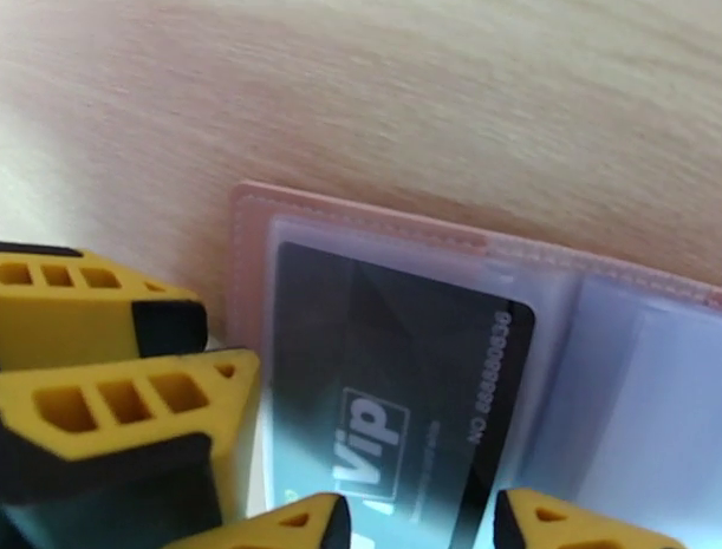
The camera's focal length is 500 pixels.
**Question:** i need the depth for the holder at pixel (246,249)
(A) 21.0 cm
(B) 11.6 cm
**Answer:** B

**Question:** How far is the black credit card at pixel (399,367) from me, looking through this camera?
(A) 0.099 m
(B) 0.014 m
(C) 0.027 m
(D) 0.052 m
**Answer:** A

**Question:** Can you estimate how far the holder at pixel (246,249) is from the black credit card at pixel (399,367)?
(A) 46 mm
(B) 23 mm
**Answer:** A

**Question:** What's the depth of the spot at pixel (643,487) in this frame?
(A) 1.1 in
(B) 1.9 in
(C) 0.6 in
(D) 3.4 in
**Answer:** D

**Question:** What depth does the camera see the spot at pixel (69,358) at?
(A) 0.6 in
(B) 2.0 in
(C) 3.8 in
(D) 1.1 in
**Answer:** C

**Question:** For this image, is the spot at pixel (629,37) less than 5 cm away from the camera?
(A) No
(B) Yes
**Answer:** A

